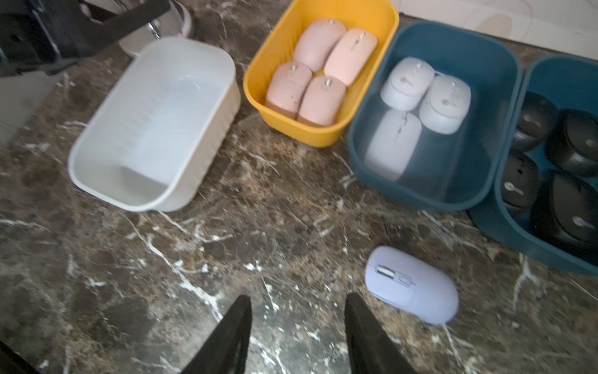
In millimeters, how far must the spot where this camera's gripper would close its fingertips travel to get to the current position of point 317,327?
199

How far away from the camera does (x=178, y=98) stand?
37.5 cm

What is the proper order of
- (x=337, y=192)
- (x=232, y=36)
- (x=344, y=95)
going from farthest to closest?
(x=232, y=36)
(x=344, y=95)
(x=337, y=192)

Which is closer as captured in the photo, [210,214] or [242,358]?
[242,358]

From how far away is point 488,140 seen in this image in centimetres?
25.9

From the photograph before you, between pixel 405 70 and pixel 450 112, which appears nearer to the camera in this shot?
pixel 450 112

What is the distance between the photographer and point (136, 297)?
11.15 inches

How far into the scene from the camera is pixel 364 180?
0.922ft

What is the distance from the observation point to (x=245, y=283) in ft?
0.91

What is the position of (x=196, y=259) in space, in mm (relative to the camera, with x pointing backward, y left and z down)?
(-292, 140, 95)

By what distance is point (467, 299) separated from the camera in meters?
0.26

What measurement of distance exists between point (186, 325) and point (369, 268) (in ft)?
0.80

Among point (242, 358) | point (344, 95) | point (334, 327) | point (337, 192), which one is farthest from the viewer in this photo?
point (344, 95)

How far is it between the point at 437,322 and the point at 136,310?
375 mm

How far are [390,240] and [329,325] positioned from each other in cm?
12.8

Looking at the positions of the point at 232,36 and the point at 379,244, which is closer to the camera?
the point at 379,244

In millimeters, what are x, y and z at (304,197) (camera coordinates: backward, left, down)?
(-307, -10, 16)

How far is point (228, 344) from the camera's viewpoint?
0.219 ft

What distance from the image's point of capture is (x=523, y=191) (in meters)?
0.26

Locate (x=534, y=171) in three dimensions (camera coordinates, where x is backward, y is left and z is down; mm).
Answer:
(-268, -304, -17)

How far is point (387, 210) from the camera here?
294 mm

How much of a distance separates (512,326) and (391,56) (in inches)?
14.00

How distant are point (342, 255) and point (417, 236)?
0.339 ft

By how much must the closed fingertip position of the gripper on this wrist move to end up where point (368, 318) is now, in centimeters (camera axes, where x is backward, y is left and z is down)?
(1.9, -2.5, -0.6)

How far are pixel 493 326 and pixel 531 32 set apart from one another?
0.46m

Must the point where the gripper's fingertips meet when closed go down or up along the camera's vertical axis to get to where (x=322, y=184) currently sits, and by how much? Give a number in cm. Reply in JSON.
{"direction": "up", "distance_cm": 5.4}

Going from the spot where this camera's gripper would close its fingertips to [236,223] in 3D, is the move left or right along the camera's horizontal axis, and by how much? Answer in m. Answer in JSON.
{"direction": "left", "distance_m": 0.089}
